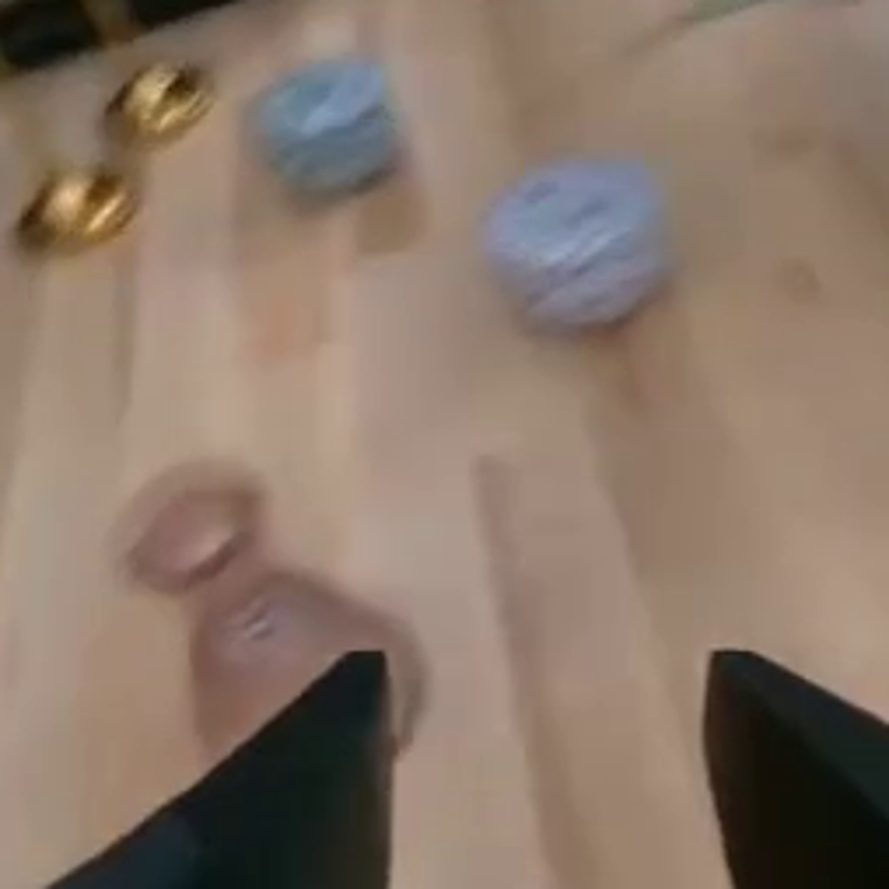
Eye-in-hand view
1. I'd like to know the width of the blue patterned holder @ (575,229).
about 59 mm
2. Does the round holder @ (323,110) have a width larger than 32 mm? Answer yes or no.
yes
3. Which one is more distant from the lens: the blue patterned holder @ (575,229) or the round holder @ (323,110)?
the round holder
